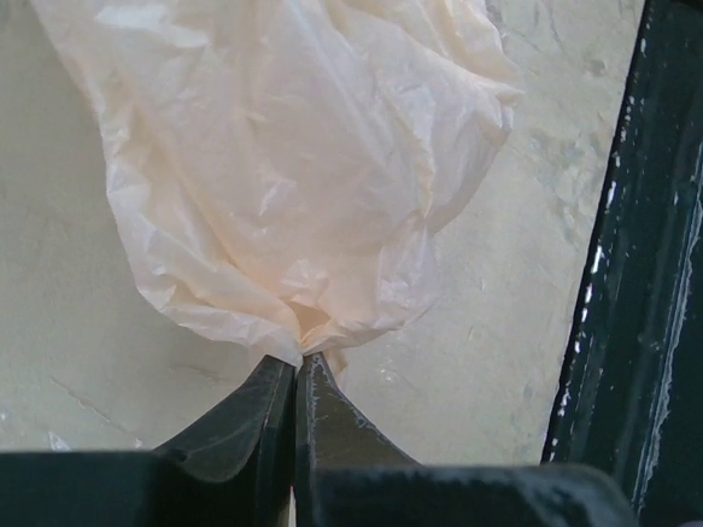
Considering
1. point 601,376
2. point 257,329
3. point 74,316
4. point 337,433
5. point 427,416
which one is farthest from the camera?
point 601,376

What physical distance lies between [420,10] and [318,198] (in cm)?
7.5

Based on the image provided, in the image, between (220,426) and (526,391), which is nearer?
(220,426)

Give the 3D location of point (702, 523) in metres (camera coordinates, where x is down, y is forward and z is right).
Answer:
(0.156, 0.316, 0.211)

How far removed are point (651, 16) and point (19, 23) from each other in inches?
15.89

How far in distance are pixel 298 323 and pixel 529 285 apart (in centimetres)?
22.2

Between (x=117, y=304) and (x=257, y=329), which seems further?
(x=117, y=304)

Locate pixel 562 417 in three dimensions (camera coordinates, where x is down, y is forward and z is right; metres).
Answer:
(0.092, 0.311, 0.125)

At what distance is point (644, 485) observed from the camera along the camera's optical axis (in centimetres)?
31.2

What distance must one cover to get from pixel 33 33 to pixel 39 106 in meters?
0.041

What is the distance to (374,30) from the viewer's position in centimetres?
16.3

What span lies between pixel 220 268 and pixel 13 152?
189 mm

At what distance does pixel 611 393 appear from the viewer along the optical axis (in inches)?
12.59

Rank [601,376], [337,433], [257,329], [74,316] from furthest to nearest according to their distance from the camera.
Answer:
[601,376] → [74,316] → [257,329] → [337,433]

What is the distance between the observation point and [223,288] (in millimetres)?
137

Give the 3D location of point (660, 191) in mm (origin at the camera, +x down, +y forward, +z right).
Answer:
(-48, 351, 204)

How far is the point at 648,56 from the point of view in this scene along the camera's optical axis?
0.366 metres

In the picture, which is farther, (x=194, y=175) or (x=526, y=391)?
(x=526, y=391)

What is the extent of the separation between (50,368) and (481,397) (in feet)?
0.764

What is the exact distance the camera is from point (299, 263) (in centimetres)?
15.1

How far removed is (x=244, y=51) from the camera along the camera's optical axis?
0.152 meters

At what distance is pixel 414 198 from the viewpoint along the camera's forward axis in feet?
0.532

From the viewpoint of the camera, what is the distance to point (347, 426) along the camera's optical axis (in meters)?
0.087
